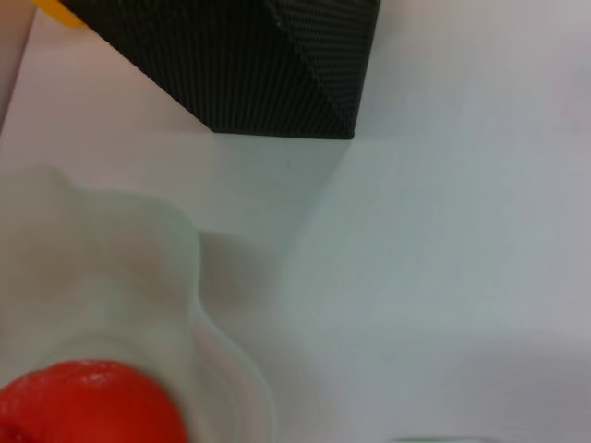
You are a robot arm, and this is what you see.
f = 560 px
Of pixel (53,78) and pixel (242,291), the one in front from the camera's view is pixel (242,291).
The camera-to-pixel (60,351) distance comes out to 264 millimeters.
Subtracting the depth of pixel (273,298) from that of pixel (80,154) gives 63 millimeters.
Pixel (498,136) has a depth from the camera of 221 millimeters.
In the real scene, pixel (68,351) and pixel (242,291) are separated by 88 millimeters, point to point.
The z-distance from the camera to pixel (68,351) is 263 millimeters.
